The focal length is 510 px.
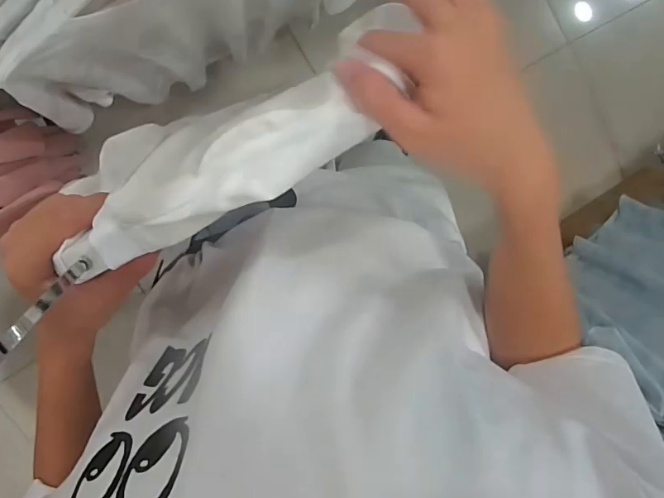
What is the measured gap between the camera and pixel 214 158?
273 mm

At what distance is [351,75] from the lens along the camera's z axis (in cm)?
27.2

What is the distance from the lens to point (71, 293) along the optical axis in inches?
11.13

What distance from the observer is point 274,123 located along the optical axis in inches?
11.04

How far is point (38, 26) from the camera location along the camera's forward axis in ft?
1.297

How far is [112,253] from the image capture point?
25.0 cm

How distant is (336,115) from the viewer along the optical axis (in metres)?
0.285
